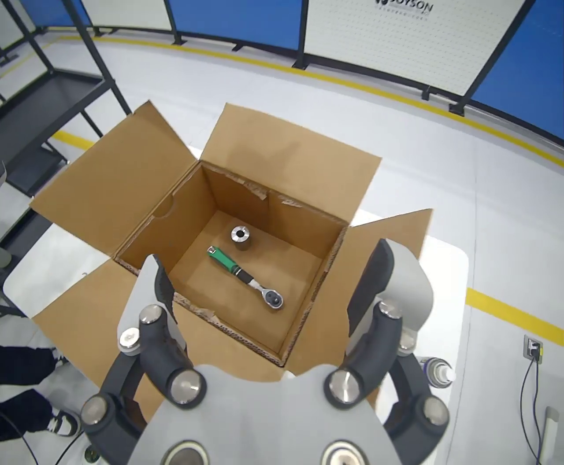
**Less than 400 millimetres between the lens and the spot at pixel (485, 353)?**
No.

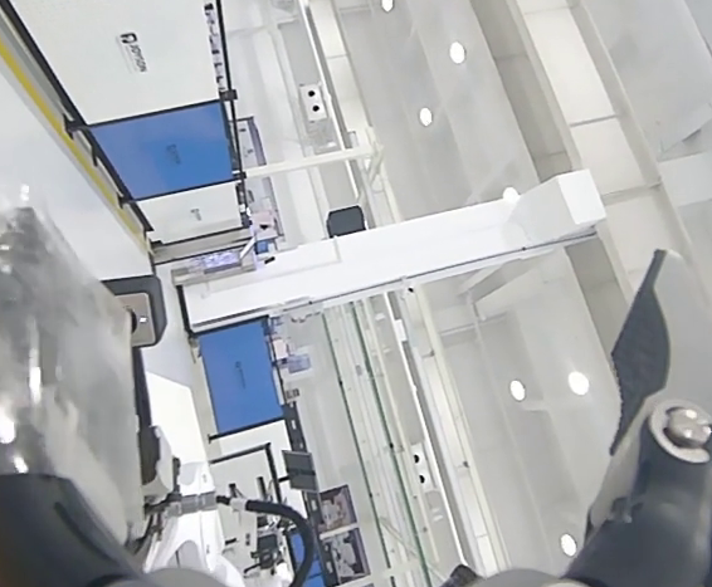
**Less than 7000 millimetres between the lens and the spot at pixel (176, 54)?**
Yes.

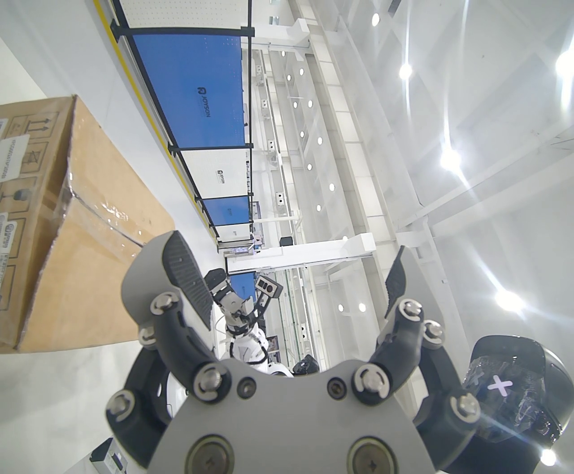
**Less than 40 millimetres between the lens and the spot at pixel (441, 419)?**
No.

